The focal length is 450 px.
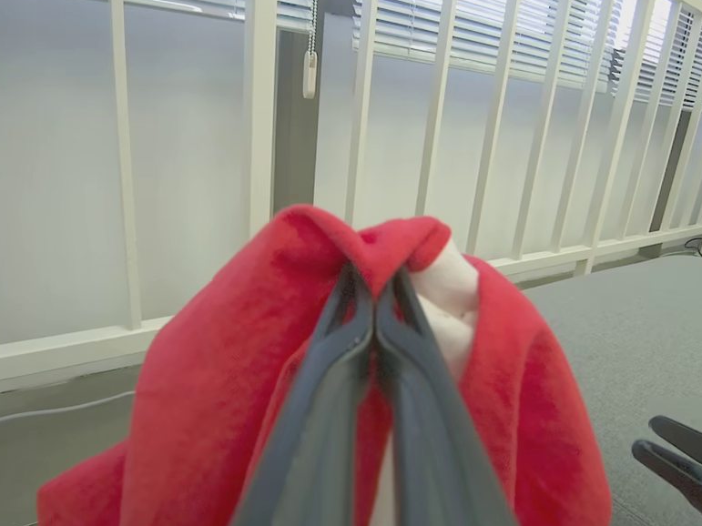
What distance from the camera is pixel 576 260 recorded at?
1.44m

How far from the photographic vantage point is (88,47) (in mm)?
749

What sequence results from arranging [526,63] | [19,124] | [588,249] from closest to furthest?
1. [19,124]
2. [526,63]
3. [588,249]

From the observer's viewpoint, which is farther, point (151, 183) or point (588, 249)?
point (588, 249)

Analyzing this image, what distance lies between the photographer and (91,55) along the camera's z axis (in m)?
0.75

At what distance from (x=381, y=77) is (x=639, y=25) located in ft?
2.99

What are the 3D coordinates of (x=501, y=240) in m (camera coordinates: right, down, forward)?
(0.463, -0.069, 1.363)

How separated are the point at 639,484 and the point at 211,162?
34.47 inches

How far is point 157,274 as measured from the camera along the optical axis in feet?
3.11

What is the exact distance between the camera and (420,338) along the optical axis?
76 millimetres

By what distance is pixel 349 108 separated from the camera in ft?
3.34

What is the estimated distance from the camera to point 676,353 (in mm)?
583

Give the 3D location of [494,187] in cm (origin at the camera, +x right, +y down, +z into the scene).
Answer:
(41.7, -22.0, 127.4)

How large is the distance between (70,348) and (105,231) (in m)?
0.28

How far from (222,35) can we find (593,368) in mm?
859

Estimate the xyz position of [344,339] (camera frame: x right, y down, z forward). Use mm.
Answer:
(-1, 13, 76)

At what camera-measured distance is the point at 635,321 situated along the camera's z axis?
0.66 meters

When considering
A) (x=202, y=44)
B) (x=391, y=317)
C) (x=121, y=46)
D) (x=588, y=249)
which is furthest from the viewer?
(x=588, y=249)

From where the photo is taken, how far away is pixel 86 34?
2.423 ft

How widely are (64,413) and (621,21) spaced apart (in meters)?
1.77

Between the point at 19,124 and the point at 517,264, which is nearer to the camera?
the point at 19,124

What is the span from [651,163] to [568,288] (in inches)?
51.39

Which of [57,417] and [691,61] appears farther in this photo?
[691,61]
